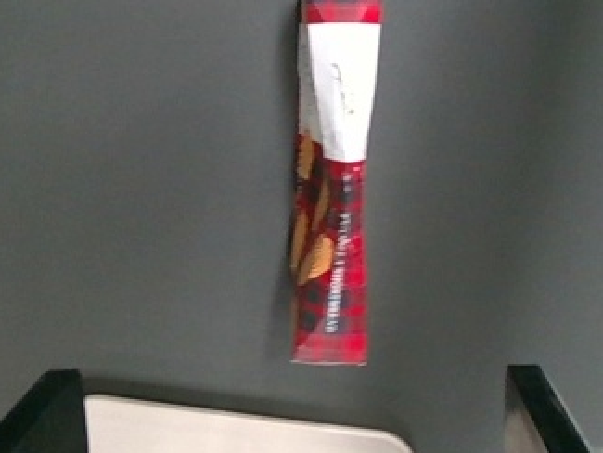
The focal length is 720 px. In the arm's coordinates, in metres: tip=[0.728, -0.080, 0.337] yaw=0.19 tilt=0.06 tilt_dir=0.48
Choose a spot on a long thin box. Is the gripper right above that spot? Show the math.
Long thin box: pixel (333, 192)
Where the gripper would land: (295, 152)
Error right in the picture ≈ 0.020 m
Error up in the picture ≈ -0.008 m
Picture right, in the arm's axes = (cos(yaw), sin(yaw)) = (cos(0.19), sin(0.19)) = (0.982, 0.189)
Picture up, in the arm's axes = (-sin(yaw), cos(yaw)) = (-0.189, 0.982)
Move = error right × picture right + error up × picture up = 0.020 × (0.982, 0.189) + (-0.008) × (-0.189, 0.982) = (0.021, -0.004) m
Goal = tip + move = (0.728, -0.080) + (0.021, -0.004) = (0.749, -0.084) m
Distance to move = √(0.021² + (-0.004)²) = 0.021 m
Lined up (within 0.02 m)? 0.021 ≥ 0.02, so no
